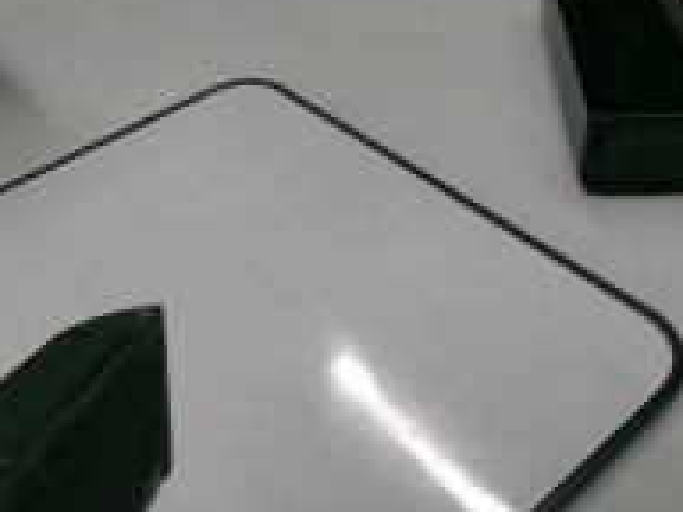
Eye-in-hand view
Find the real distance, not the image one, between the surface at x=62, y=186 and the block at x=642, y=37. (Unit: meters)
Around 0.201m, point to point.

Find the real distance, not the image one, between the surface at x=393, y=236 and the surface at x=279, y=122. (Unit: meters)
Around 0.077m, point to point.

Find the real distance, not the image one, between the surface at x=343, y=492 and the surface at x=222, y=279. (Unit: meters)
Around 0.080m, point to point.

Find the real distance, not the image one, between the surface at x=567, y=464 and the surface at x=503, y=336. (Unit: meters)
Around 0.040m, point to point.

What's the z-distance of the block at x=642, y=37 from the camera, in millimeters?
Estimated at 252mm.

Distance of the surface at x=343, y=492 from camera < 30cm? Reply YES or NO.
YES

